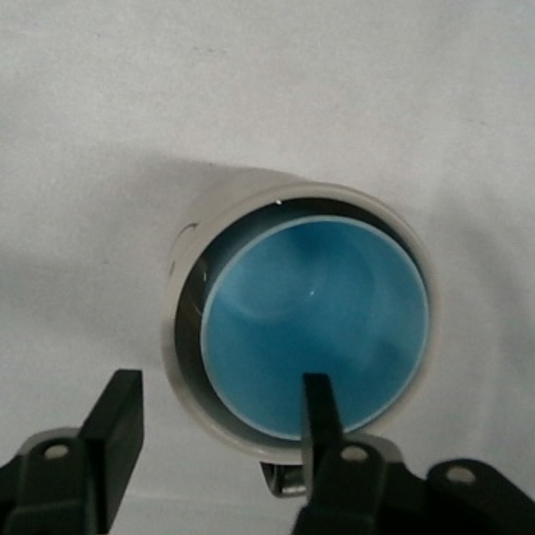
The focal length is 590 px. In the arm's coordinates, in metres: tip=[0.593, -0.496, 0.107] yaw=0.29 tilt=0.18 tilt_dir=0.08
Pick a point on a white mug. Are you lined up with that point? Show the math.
White mug: pixel (182, 337)
Going straight down, the gripper lands at: (213, 390)
Error right in the image ~ -0.010 m
Error up in the image ~ 0.016 m
Image right, in the arm's axes = (cos(yaw), sin(yaw)) = (cos(0.29), sin(0.29)) = (0.958, 0.286)
Image up, in the arm's axes = (-sin(yaw), cos(yaw)) = (-0.286, 0.958)
Move = error right * image right + error up * image up = -0.010 * (0.958, 0.286) + 0.016 * (-0.286, 0.958) = (-0.014, 0.012) m
New position = tip + move = (0.593, -0.496) + (-0.014, 0.012) = (0.579, -0.484) m
Distance to move = sqrt((-0.014)**2 + 0.012**2) = 0.018 m
Lined up (within 0.02 m)? 0.018 < 0.02, so yes
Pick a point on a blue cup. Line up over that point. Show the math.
Blue cup: pixel (314, 320)
Going straight down, the gripper lands at: (213, 390)
Error right in the image ~ 0.046 m
Error up in the image ~ 0.001 m
Image right, in the arm's axes = (cos(yaw), sin(yaw)) = (cos(0.29), sin(0.29)) = (0.958, 0.286)
Image up, in the arm's axes = (-sin(yaw), cos(yaw)) = (-0.286, 0.958)
Move = error right * image right + error up * image up = 0.046 * (0.958, 0.286) + 0.001 * (-0.286, 0.958) = (0.044, 0.014) m
New position = tip + move = (0.593, -0.496) + (0.044, 0.014) = (0.637, -0.482) m
Distance to move = sqrt(0.044**2 + 0.014**2) = 0.046 m
Lined up to begin with (within 0.02 m)? 0.046 >= 0.02, so no
